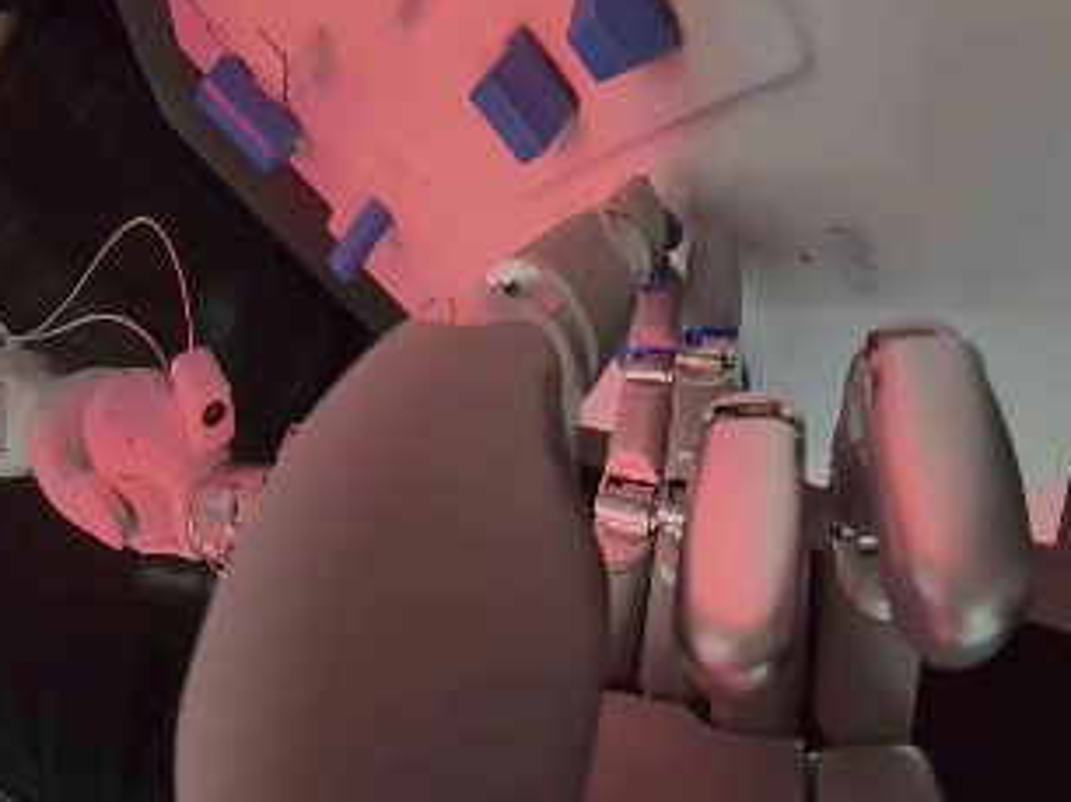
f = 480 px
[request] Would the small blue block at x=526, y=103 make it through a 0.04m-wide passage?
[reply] Yes
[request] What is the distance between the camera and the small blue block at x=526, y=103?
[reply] Approx. 0.106m
